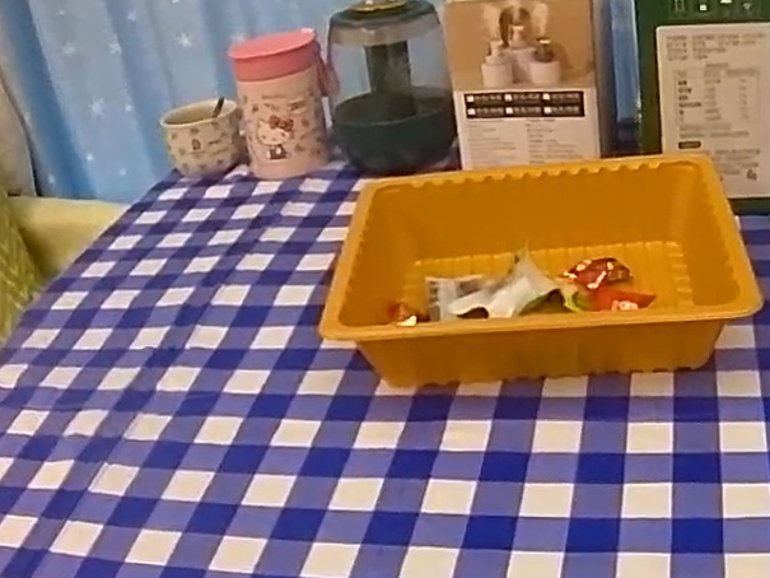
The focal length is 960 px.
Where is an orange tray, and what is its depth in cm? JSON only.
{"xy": [659, 214], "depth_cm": 73.1}
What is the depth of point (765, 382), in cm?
59.8
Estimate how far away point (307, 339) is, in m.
0.69
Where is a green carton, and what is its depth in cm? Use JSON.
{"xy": [709, 7], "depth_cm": 68.6}
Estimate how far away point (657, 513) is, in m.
0.52
